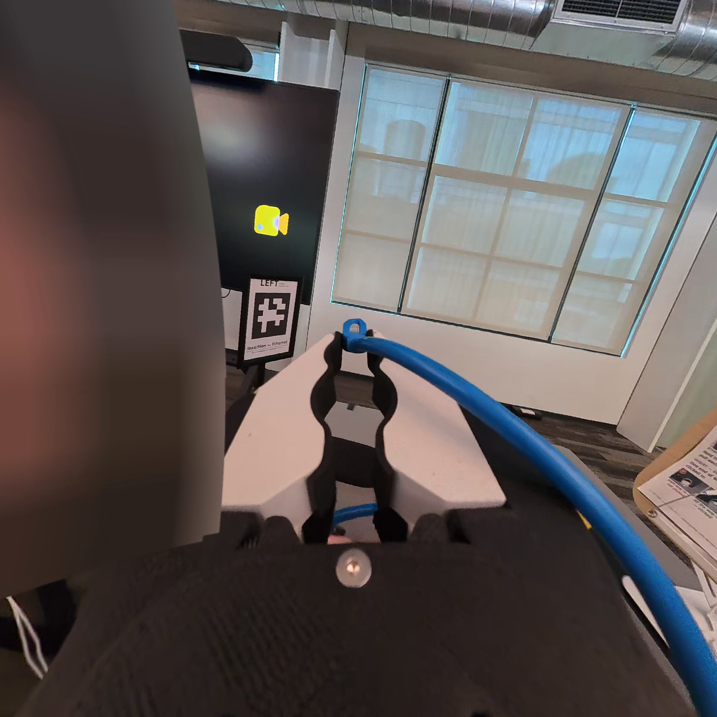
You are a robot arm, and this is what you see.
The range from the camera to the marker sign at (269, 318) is 1.00 m.
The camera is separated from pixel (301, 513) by 0.07 m.
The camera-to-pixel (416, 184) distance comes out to 2.79 m.
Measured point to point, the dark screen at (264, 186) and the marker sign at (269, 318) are 0.87 m apart.
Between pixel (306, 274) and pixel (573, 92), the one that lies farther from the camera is pixel (573, 92).
